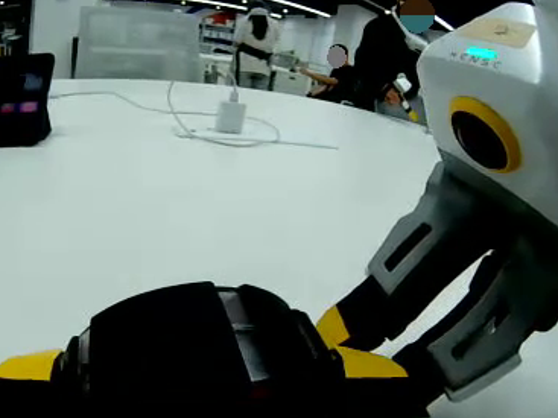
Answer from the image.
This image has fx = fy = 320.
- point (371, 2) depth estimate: 4.801 m.
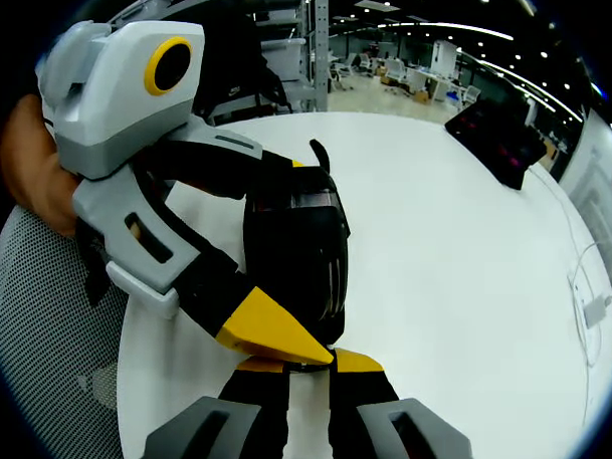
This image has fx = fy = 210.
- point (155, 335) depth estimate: 0.131 m.
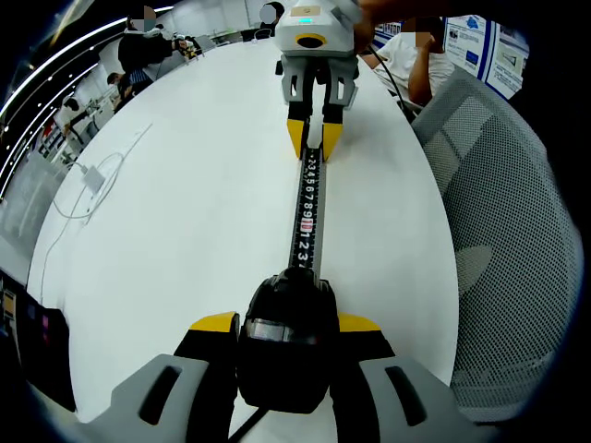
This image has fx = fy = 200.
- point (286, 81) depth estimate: 0.188 m.
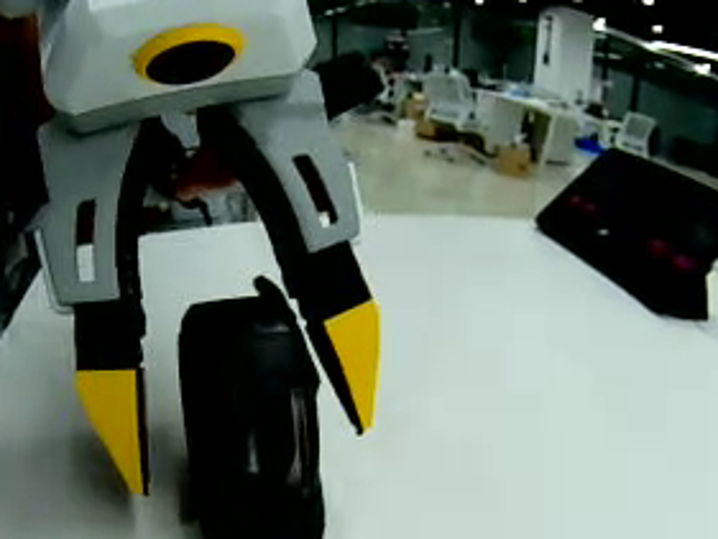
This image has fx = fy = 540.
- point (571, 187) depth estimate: 0.610 m.
